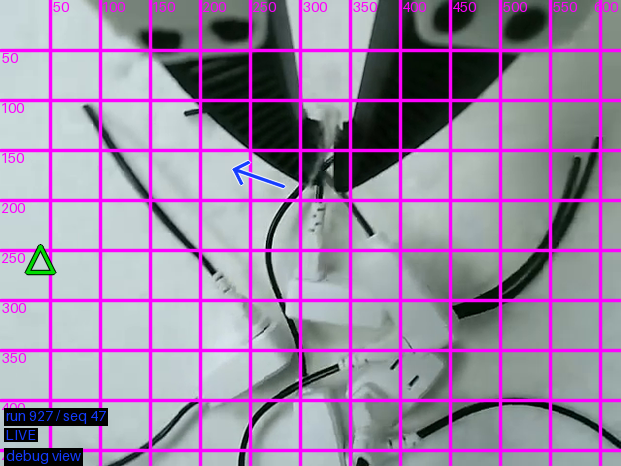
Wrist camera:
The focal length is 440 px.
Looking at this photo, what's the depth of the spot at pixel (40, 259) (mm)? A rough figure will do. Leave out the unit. 257
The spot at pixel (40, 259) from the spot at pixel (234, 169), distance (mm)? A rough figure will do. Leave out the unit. 127
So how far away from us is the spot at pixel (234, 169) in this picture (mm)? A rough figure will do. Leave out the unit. 242
